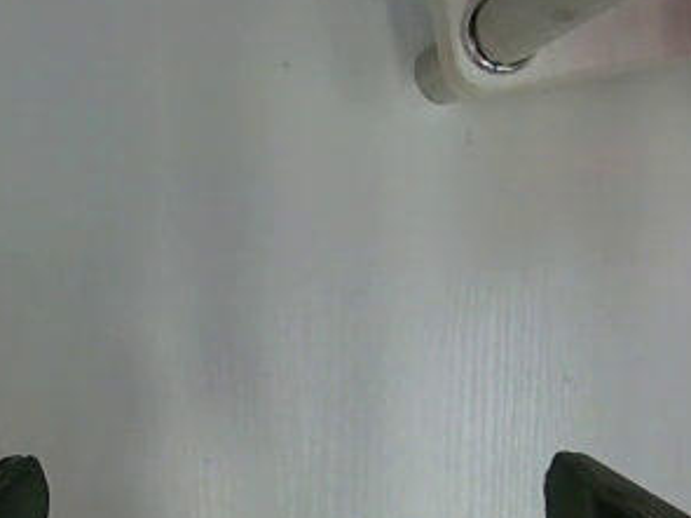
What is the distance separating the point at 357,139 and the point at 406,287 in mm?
67

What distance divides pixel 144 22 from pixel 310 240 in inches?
4.40

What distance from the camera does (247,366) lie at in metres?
0.38

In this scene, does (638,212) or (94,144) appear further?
(638,212)

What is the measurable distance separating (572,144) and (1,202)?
0.818 ft

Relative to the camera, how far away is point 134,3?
1.248 ft

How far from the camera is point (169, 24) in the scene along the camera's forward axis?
384 millimetres

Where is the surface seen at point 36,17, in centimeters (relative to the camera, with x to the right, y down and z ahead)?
(-12.4, -9.6, 37.0)

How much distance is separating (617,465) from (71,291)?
0.26 meters

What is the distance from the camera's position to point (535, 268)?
419mm

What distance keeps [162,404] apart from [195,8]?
0.16 metres

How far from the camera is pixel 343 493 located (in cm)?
39.1

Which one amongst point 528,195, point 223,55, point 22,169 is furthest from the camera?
point 528,195

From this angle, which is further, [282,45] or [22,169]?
[282,45]

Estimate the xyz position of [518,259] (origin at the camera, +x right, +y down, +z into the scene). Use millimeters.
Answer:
(77, 1, 417)

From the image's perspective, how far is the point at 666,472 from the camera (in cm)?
43.0

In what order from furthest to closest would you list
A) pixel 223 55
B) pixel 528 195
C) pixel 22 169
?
pixel 528 195 > pixel 223 55 > pixel 22 169

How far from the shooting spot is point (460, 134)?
1.355 ft

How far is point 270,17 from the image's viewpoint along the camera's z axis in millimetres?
394

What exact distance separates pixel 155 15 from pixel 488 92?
139mm

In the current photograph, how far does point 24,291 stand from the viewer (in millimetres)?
362

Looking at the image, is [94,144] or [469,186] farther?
[469,186]

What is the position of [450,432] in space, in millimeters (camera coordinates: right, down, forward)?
(46, 77, 405)
